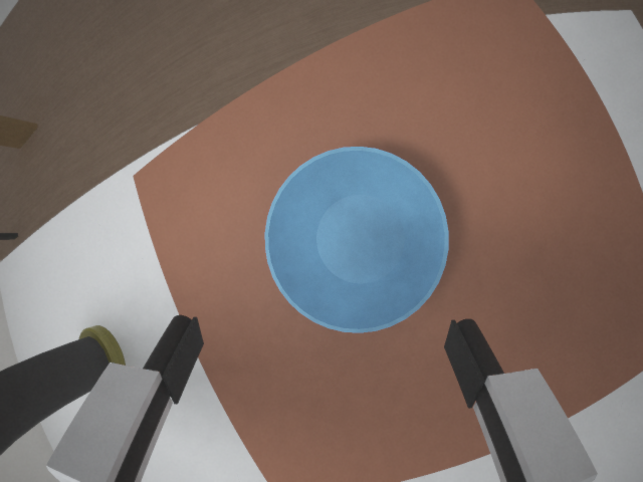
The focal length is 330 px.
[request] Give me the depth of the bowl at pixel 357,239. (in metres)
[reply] about 0.265 metres
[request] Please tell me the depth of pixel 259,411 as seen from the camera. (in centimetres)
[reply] about 29.9 centimetres
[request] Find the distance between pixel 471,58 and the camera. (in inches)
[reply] about 9.3 inches
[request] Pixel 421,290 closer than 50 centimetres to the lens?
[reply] yep
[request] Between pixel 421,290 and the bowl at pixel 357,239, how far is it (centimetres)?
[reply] about 6.9 centimetres
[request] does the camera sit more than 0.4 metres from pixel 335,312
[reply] nope
